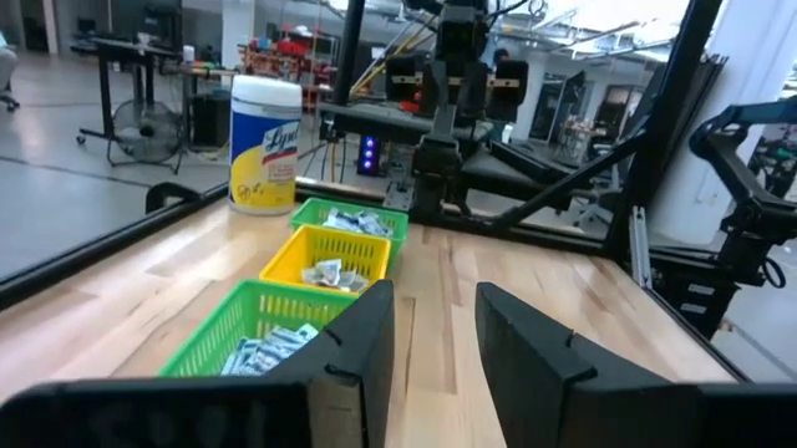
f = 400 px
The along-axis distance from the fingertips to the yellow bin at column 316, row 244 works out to 38.5 cm.
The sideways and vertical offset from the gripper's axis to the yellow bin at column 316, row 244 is 12.1 cm left and 14.2 cm down.
